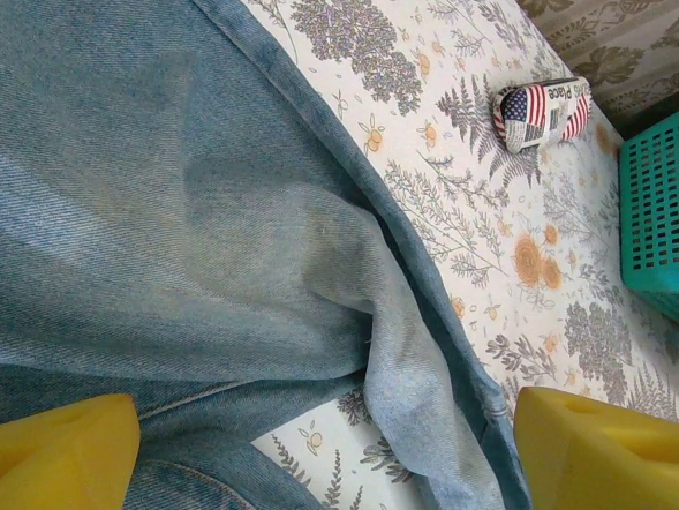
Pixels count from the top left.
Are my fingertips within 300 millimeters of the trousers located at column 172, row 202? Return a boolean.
true

